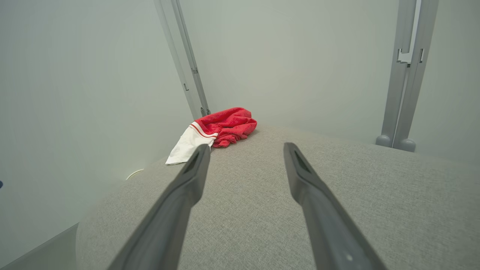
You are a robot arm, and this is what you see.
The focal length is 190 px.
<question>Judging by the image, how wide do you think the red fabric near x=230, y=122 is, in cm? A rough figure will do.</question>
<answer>12</answer>
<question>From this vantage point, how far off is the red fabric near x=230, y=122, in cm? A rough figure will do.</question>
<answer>50</answer>
